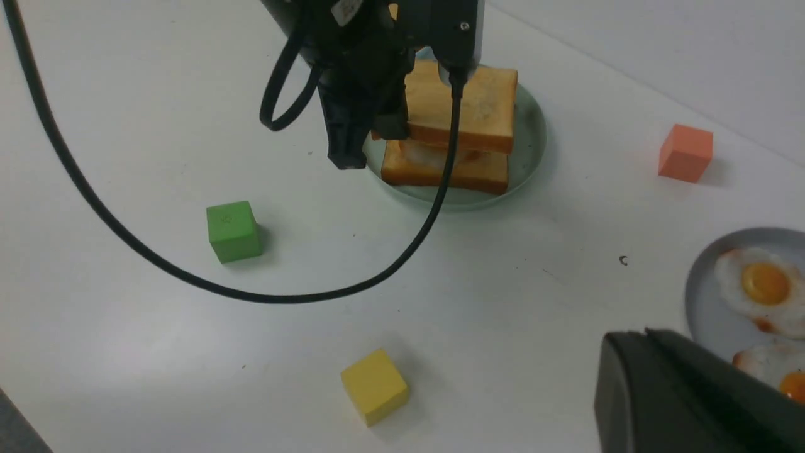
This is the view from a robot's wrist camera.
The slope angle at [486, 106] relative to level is 1 deg.
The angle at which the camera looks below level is 57 deg.
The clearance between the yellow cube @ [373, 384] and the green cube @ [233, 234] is 13.6 cm.
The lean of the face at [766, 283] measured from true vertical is 85 deg.
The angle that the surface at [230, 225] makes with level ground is 2 deg.
